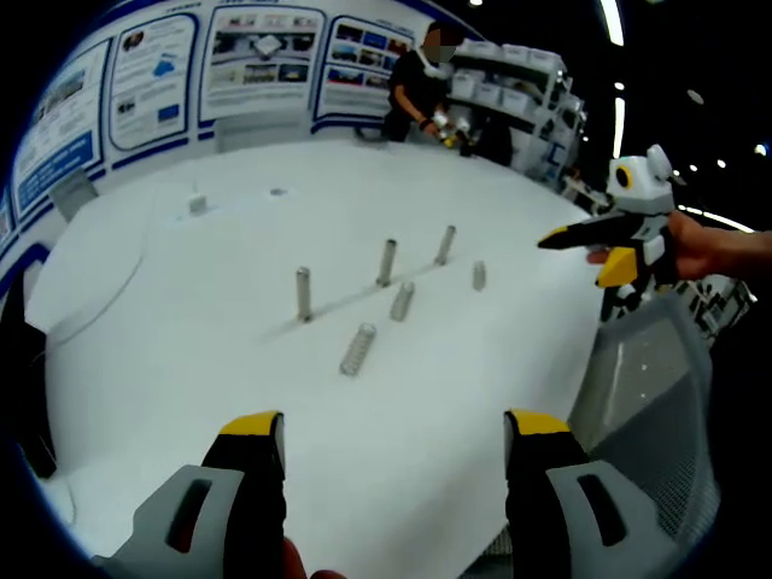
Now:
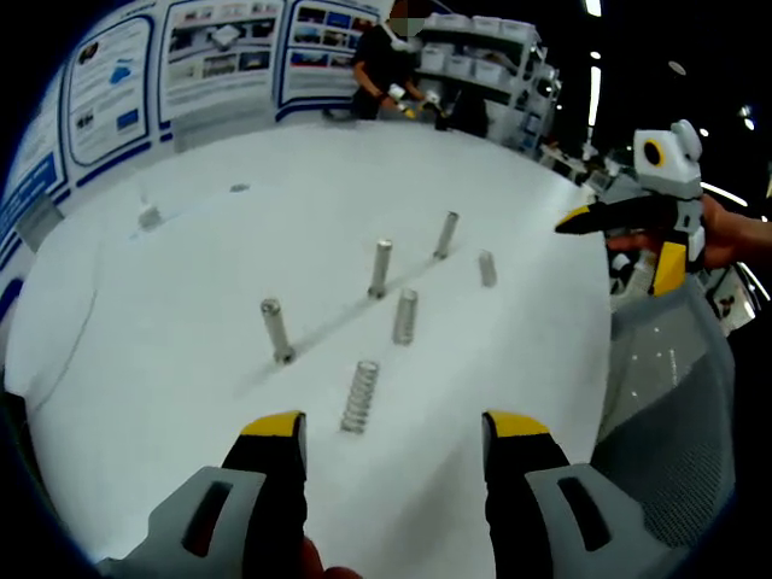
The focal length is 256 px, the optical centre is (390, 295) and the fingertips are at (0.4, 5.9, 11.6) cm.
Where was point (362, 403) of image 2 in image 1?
[358, 357]
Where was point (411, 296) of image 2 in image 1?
[410, 288]
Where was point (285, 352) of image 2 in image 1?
[306, 314]
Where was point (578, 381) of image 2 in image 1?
[553, 374]
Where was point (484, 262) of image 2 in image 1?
[476, 270]
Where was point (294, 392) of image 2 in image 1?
[308, 343]
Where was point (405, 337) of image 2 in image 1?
[400, 316]
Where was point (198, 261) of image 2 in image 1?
[239, 244]
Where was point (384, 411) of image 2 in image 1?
[375, 365]
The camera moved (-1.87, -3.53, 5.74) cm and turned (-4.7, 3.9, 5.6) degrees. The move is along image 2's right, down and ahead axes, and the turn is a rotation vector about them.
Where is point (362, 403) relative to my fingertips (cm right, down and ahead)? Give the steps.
Match in image 1: (358, 357)
Lens distortion: too large to triangulate
Depth ≈ 16.5 cm
Right of the camera ≈ -1.9 cm
Down from the camera ≈ 7.5 cm
From the fingertips = (right, down, depth) − fingertips = (-1.9, 7.5, 16.5) − (0.4, 5.9, 11.6) = (-2.3, 1.6, 4.9) cm
Between the fingers? no
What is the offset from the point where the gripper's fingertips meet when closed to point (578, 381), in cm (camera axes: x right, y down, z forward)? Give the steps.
Match in image 1: (553, 374)
Lens distortion: too large to triangulate
Depth ≈ 20.0 cm
Right of the camera ≈ 19.3 cm
Down from the camera ≈ 8.9 cm
From the fingertips = (right, down, depth) − fingertips = (19.3, 8.9, 20.0) − (0.4, 5.9, 11.6) = (18.9, 3.0, 8.4) cm
Between the fingers? no
